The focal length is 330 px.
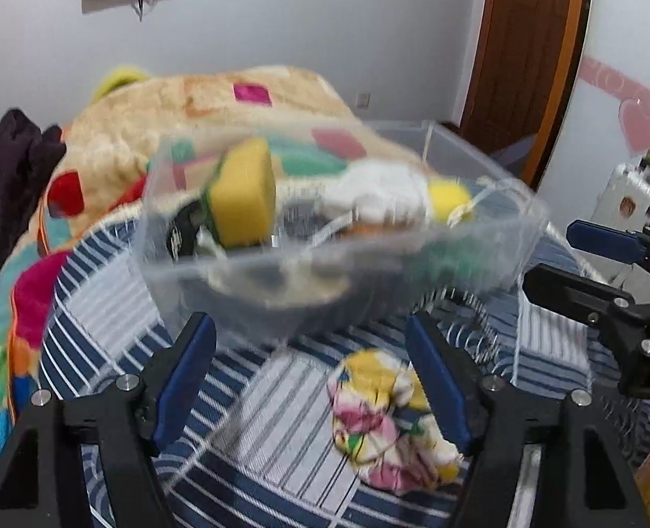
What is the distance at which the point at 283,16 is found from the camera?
1.168 metres

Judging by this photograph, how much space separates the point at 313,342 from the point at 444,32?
7.158 feet

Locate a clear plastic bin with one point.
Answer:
(512, 257)

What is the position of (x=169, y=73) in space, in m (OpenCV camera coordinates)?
(-0.677, -0.814, 1.119)

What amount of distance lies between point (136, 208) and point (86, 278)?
98 mm

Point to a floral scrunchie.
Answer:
(385, 426)

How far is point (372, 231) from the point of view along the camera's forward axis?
17.0 cm

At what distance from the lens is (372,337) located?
195 millimetres

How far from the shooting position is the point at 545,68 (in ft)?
4.300

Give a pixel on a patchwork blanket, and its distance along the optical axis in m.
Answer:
(227, 108), 0.570 m

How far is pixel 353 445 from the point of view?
0.133 m

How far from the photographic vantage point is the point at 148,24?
3.006ft

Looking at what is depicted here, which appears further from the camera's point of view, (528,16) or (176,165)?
(528,16)

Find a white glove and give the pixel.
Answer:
[377, 198]

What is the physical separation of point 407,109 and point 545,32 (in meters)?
1.072

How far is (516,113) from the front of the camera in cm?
163.7

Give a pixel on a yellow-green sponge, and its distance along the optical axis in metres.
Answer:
(245, 198), 0.144 metres

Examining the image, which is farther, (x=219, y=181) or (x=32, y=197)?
(x=32, y=197)

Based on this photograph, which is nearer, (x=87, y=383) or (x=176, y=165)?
(x=87, y=383)

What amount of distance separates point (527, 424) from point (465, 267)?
14.5cm

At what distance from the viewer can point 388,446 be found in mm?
131

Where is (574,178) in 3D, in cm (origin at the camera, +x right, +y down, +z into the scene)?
(100.0, -30.8, 98.6)

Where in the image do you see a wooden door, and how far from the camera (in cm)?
(534,7), 115.8 cm
